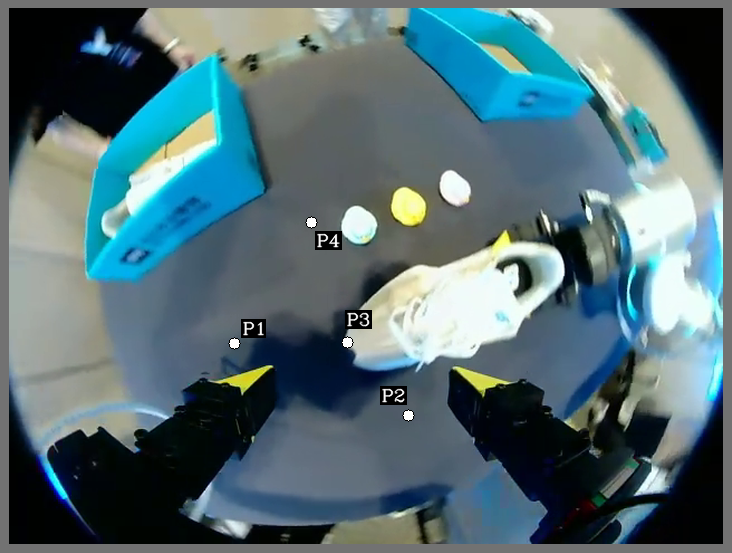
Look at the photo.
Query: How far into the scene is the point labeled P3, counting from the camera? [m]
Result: 0.266 metres
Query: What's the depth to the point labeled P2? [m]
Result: 0.312 metres
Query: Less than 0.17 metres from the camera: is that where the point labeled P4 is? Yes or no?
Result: No
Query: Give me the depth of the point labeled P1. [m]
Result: 0.319 metres
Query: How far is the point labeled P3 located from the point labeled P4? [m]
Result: 0.175 metres
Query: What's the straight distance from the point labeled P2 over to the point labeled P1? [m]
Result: 0.289 metres
